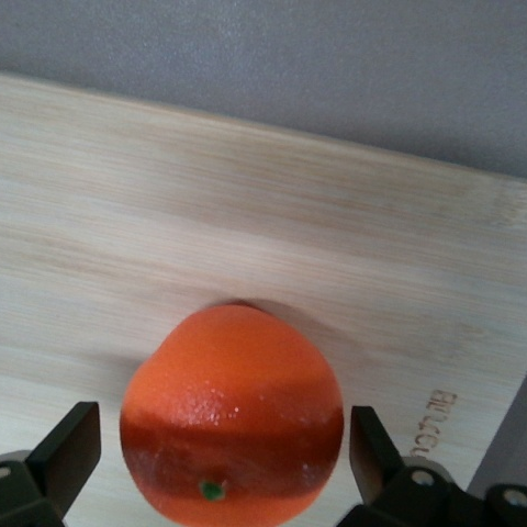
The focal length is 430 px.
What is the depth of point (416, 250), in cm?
15.1
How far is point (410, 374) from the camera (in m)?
0.169
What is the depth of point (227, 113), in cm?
15.1
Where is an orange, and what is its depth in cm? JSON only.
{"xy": [231, 413], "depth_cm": 12.1}
